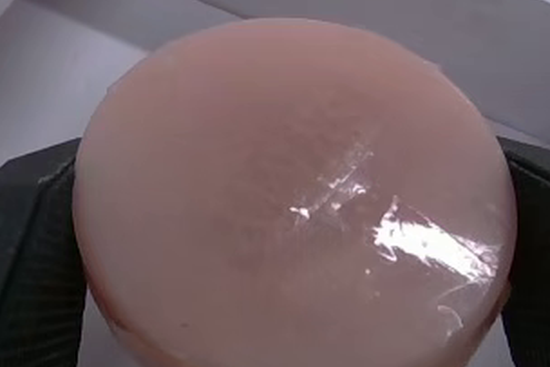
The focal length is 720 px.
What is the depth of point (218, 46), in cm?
9.8
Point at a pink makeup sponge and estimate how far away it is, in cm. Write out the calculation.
Location: (293, 214)
Opposite edges: (75, 225), (516, 225)
Span in the image = 516 - 75 = 441 px
Actual span ≈ 5.2 cm
Depth = focal length * actual span / span in the image = 720 * 5.2 / 441 = 8.5 cm
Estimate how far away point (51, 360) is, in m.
0.077
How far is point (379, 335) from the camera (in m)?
0.075
